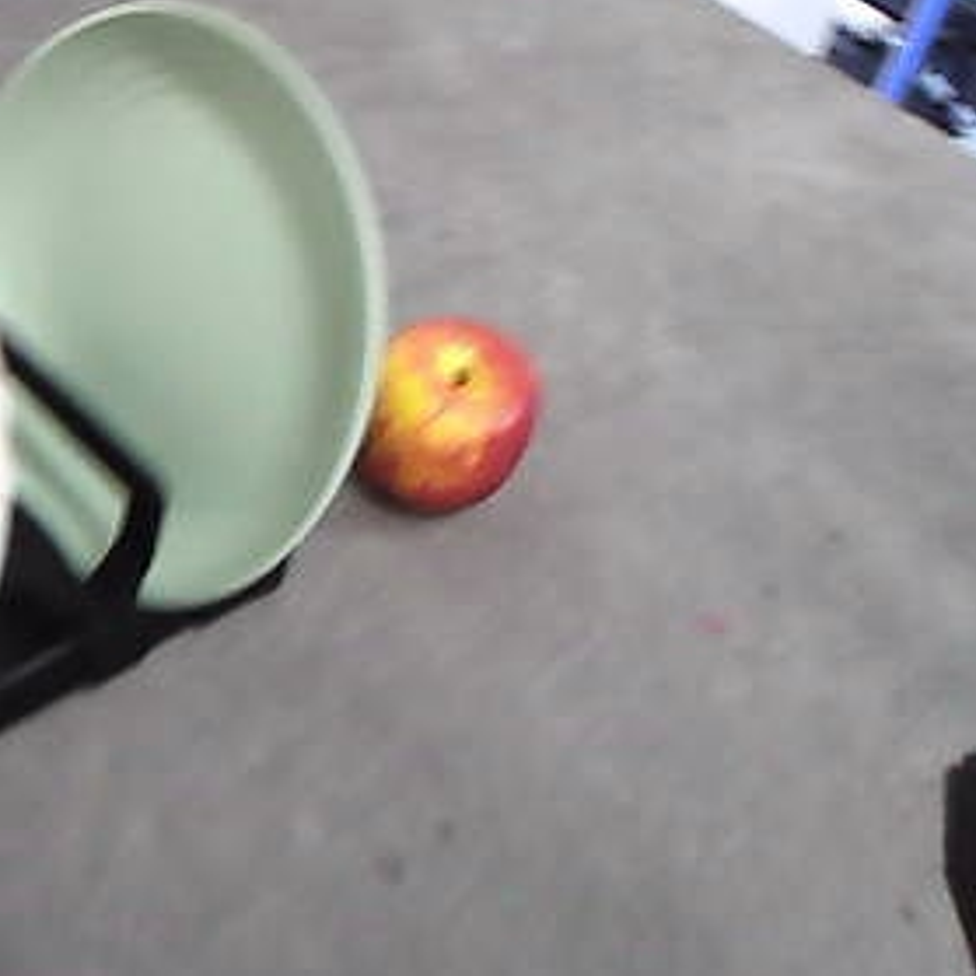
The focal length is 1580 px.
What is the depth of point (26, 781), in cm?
51.9
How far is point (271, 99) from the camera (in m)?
0.51
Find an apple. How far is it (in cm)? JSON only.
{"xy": [453, 407], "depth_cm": 61.3}
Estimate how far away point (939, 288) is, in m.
0.86
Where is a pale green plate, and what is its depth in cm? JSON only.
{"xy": [159, 197], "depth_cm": 56.2}
